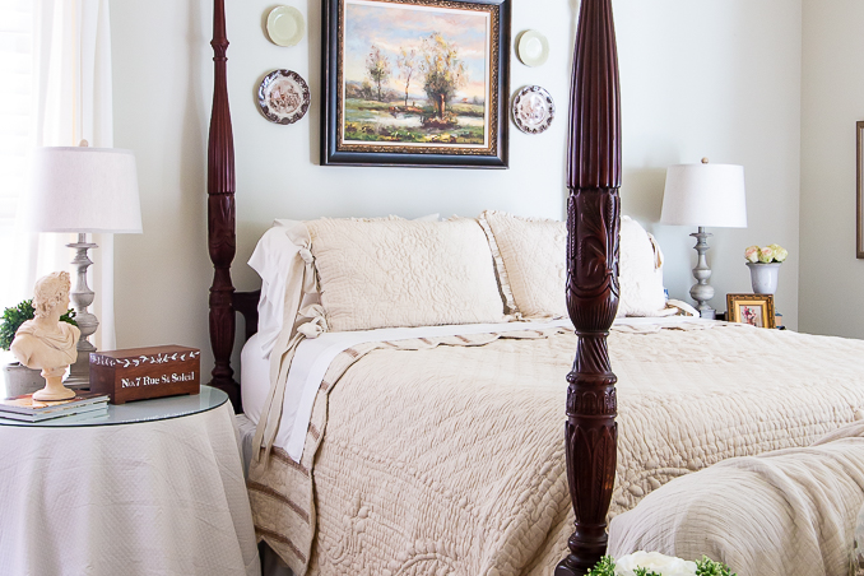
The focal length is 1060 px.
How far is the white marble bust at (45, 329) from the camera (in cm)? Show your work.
Opposite edges: (51, 272), (41, 402)
Physical size ≈ 33.4 cm
Size in the image = √((51 - 41)² + (402 - 272)²) = 130 px
Depth = focal length × physical size / size in the image = 1060 × 33.4 / 130 = 272.3 cm
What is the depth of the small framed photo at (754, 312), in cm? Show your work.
Opposite edges: (726, 311), (775, 311)
Physical size ≈ 19.9 cm
Size in the image = 775 - 726 = 49 px
Depth = focal length × physical size / size in the image = 1060 × 19.9 / 49 = 430.5 cm
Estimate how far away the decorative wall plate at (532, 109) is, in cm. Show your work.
Opposite edges: (532, 84), (532, 134)
Physical size ≈ 19.7 cm
Size in the image = 134 - 84 = 50 px
Depth = focal length × physical size / size in the image = 1060 × 19.7 / 50 = 417.6 cm
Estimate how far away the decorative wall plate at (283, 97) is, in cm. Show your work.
Opposite edges: (283, 68), (283, 124)
Physical size ≈ 19.6 cm
Size in the image = 124 - 68 = 56 px
Depth = focal length × physical size / size in the image = 1060 × 19.6 / 56 = 371.0 cm
